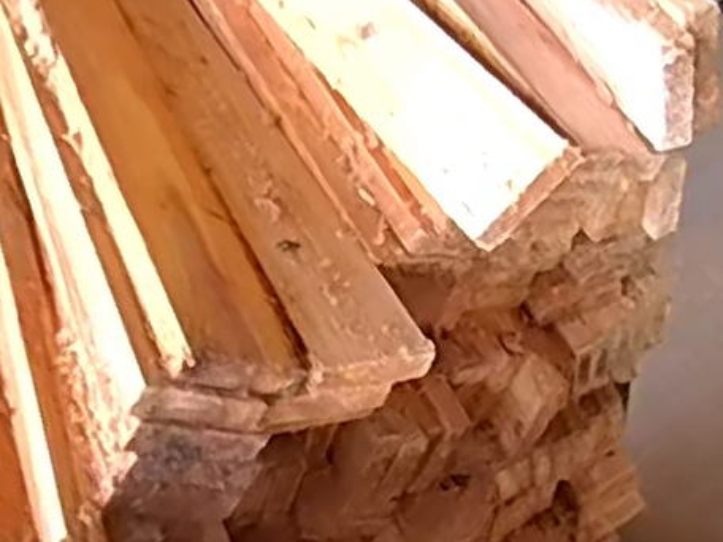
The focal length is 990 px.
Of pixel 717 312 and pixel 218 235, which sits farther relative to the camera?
pixel 717 312

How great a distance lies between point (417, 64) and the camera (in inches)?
23.89

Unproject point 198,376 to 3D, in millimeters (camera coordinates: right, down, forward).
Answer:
(-73, 48, 462)

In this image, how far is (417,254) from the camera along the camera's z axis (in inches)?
23.61

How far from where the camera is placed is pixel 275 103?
27.40 inches

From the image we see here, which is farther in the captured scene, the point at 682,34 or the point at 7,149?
the point at 7,149

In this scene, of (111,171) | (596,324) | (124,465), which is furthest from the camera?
(596,324)

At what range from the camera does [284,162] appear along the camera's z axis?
0.644 metres

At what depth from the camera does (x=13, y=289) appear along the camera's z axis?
54.2cm

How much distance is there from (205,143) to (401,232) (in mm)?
137

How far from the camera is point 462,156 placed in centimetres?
55.8

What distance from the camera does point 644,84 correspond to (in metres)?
0.542

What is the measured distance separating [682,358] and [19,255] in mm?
1885

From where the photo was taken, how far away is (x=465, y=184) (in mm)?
546

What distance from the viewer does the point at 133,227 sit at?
0.515 meters

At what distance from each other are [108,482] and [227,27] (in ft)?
1.335

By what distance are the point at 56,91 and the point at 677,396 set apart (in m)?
1.817

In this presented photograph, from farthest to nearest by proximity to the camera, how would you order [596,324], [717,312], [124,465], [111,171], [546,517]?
[717,312] → [546,517] → [596,324] → [111,171] → [124,465]

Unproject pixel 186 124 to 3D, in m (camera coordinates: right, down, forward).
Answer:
(-0.109, -0.092, 0.644)

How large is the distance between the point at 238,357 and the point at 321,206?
0.561ft

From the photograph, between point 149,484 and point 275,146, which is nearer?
point 149,484

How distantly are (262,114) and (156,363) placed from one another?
0.269 m

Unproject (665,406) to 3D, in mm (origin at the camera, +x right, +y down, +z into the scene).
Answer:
(674, 301, 2134)
